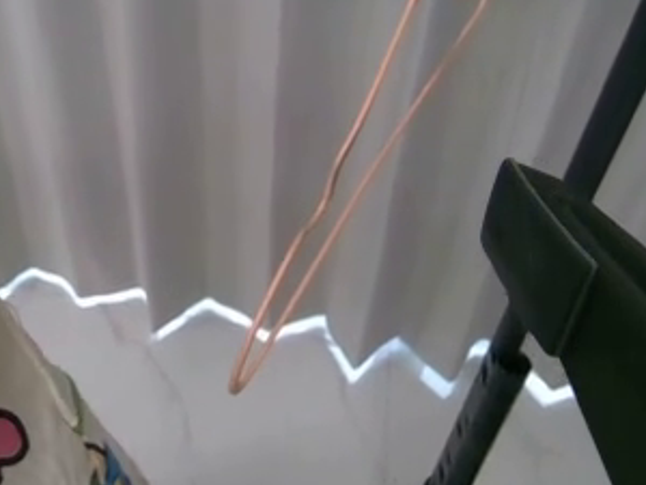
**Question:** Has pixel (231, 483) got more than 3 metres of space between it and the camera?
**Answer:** no

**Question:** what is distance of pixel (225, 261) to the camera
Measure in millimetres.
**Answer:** roughly 1412 millimetres

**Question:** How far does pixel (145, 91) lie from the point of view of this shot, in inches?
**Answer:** roughly 45.1 inches

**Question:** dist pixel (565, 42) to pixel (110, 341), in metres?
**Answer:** roughly 1.007 metres

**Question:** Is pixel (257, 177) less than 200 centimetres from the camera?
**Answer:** yes

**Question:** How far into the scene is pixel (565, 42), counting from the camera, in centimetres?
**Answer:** roughly 104.6 centimetres

